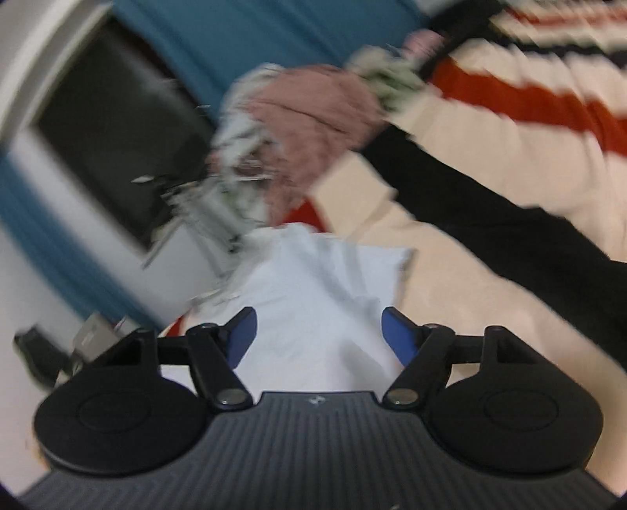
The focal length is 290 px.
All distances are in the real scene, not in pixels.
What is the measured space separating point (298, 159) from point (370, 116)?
1.091 ft

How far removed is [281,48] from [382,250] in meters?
1.54

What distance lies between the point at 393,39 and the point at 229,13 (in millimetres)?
996

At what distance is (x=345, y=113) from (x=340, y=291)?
0.89 metres

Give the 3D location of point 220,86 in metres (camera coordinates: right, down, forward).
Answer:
(-0.541, -0.866, 1.373)

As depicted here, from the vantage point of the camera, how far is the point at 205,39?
125.0cm

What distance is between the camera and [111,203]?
5.289 feet

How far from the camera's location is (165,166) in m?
1.63

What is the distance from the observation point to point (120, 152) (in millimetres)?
1521

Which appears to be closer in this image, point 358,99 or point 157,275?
point 358,99

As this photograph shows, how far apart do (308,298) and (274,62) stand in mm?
1522

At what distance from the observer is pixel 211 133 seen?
1624mm

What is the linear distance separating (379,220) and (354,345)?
193 millimetres

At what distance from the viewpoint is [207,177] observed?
1692mm

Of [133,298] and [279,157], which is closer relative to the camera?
[279,157]

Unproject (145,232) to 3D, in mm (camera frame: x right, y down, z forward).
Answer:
(-1183, -82, 1730)

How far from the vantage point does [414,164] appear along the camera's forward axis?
40.5 cm

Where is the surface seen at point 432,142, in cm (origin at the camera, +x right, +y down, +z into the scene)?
(17.5, -15.7, 40.7)

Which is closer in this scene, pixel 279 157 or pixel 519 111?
pixel 519 111

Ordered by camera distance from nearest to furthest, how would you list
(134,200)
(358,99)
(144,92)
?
(358,99), (144,92), (134,200)

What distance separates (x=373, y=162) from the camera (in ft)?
1.59

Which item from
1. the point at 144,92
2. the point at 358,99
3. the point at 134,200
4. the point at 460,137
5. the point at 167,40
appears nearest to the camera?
the point at 460,137

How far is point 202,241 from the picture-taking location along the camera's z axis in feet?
4.91
